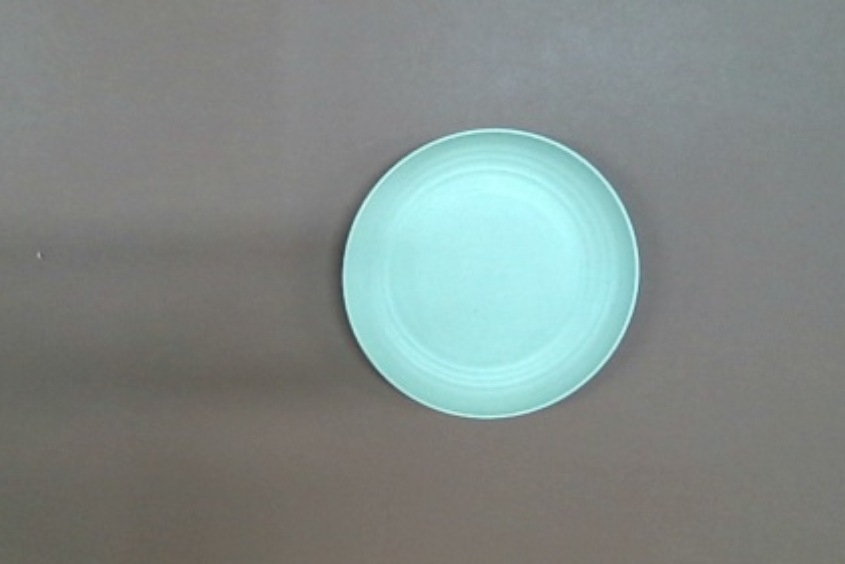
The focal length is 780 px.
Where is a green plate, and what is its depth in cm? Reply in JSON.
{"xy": [492, 247], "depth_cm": 60.3}
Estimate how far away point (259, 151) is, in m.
0.605
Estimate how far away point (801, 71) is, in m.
0.560
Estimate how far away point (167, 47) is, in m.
0.591
